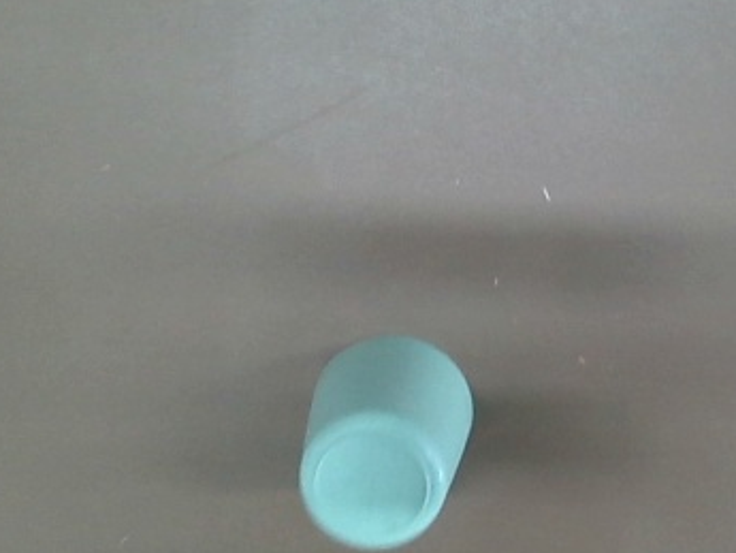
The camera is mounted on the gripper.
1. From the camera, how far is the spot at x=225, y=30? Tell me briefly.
Measured from the camera, the spot at x=225, y=30 is 371mm away.
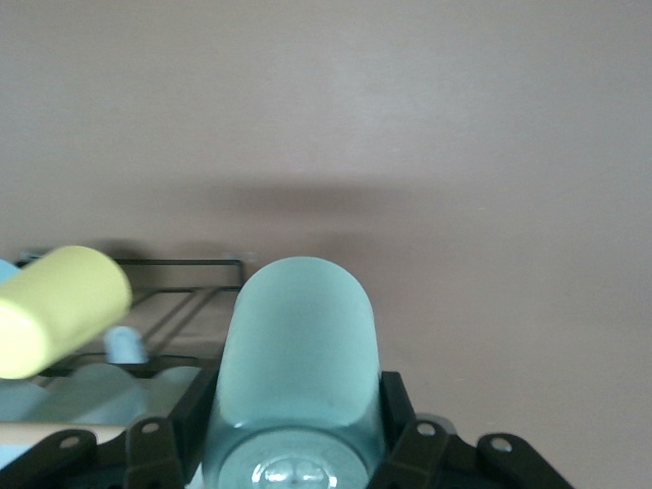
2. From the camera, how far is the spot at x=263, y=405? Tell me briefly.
Measured from the camera, the spot at x=263, y=405 is 121mm away.
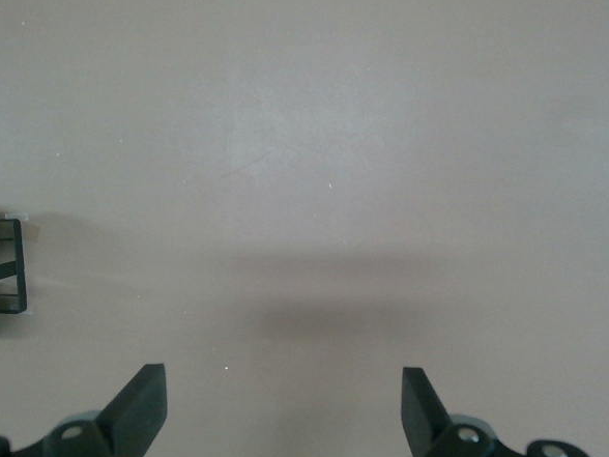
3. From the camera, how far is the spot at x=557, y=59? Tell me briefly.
Measured from the camera, the spot at x=557, y=59 is 517mm away.
